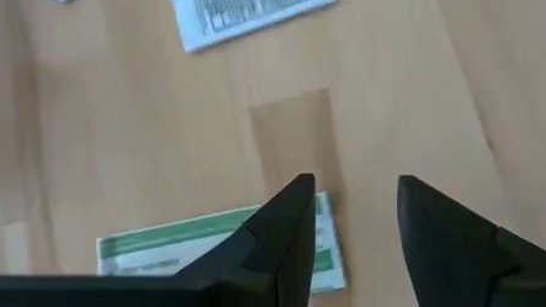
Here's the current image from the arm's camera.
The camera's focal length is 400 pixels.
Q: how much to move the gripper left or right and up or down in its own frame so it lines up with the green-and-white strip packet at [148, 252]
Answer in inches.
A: 2.9 in to the left, 1.4 in down
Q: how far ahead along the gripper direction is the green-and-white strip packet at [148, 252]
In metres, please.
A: 0.024 m
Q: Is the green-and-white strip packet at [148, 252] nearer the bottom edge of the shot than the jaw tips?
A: yes
